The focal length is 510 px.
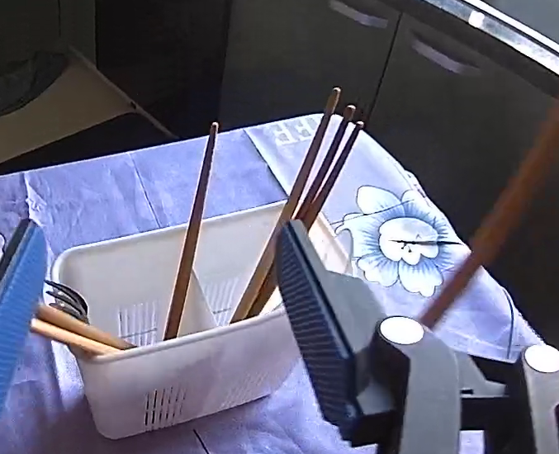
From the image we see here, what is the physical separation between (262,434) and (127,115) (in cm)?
147.3

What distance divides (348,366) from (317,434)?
31.0cm

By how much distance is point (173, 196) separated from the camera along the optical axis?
0.483 m

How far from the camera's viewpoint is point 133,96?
1.569 meters

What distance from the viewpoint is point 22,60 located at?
5.505 ft

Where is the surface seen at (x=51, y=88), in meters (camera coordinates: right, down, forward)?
(-0.825, -0.490, 1.663)

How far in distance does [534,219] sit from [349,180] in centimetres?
45.6

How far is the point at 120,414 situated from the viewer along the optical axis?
277 mm

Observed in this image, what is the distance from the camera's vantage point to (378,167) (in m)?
0.570

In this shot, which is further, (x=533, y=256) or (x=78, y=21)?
(x=78, y=21)

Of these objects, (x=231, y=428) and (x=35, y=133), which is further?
(x=35, y=133)

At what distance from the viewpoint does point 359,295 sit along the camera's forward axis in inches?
3.78

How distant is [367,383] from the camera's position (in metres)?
0.079

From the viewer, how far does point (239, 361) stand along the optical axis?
0.273m

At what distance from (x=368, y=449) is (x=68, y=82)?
1735mm

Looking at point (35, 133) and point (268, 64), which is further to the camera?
point (35, 133)

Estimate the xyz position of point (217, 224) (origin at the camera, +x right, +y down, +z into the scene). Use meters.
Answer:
(-0.033, -0.001, 0.271)

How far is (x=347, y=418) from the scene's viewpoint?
0.076 metres

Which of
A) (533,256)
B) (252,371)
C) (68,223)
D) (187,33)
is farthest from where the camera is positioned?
(187,33)

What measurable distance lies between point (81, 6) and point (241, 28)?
0.794m

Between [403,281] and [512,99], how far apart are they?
0.437 meters

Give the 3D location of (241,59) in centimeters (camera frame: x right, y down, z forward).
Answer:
(-8.2, -38.5, 112.5)

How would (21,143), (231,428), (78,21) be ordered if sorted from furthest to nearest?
(78,21), (21,143), (231,428)
